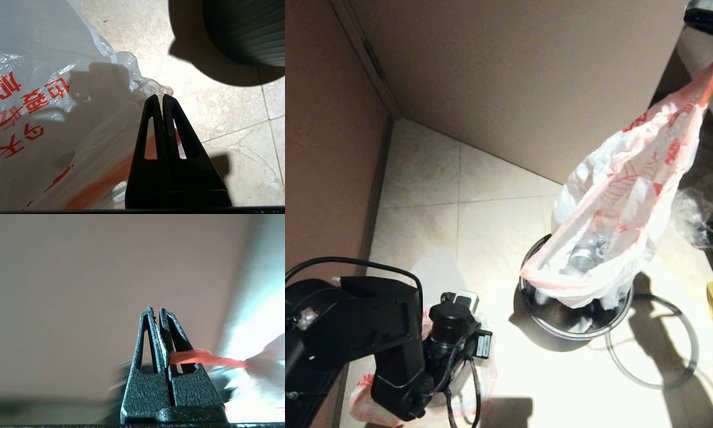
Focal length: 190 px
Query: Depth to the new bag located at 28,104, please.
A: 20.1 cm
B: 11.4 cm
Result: A
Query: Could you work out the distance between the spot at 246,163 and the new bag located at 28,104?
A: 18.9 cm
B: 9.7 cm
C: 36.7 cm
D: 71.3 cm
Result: C
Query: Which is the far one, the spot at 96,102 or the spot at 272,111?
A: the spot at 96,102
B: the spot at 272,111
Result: B
